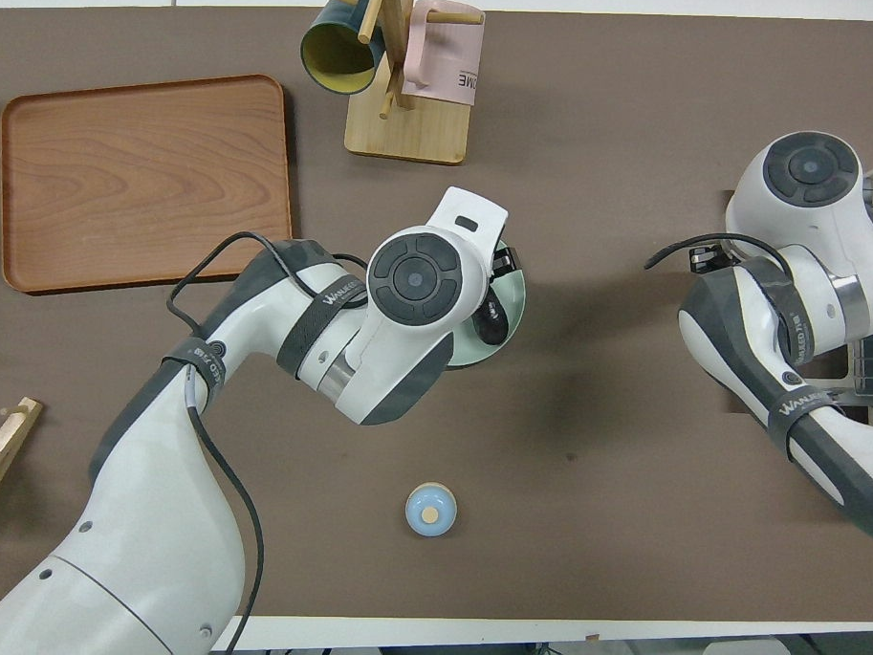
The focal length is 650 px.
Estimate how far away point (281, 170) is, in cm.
85.6
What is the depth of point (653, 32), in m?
0.885
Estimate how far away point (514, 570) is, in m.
0.822
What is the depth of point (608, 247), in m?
0.860
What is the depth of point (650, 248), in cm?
86.0
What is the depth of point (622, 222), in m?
0.869
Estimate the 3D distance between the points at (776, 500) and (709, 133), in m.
0.487
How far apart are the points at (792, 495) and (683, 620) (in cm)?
21.0
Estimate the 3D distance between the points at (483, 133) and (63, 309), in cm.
59.3
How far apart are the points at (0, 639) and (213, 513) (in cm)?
11.5
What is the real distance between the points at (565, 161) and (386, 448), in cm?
44.6
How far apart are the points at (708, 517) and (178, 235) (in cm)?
77.2
